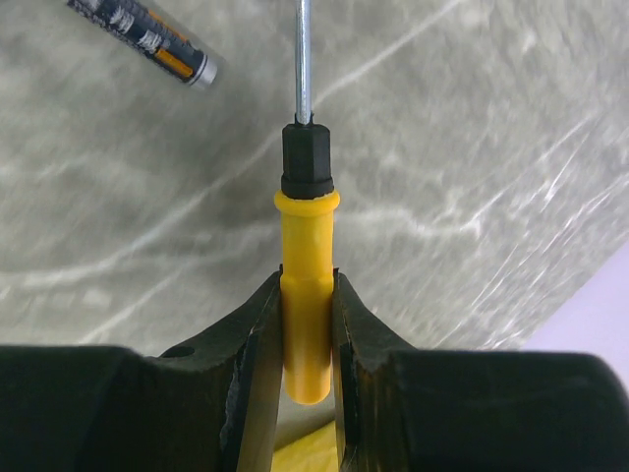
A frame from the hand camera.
(1) How far away from the viewer does point (345, 252) sit (inches)? Round it.
Solution: Somewhere near 7 in.
(2) Report the depth value at point (260, 63). Answer in inches. Round it.
Solution: The camera is 4 in from point (260, 63).
(3) Which has the larger distance to the camera, point (130, 455) or point (584, 60)?
Solution: Point (584, 60) is the more distant one.
(4) How much is the distance from point (192, 187) to point (130, 455) (inches)? Round it.
Solution: About 4 in.
(5) Is point (510, 47) or is point (323, 336) the farther one from the camera?
Solution: I think point (510, 47).
(6) what's the real distance point (345, 252) to point (584, 60)
Answer in inches. Round it.
Solution: About 6 in.
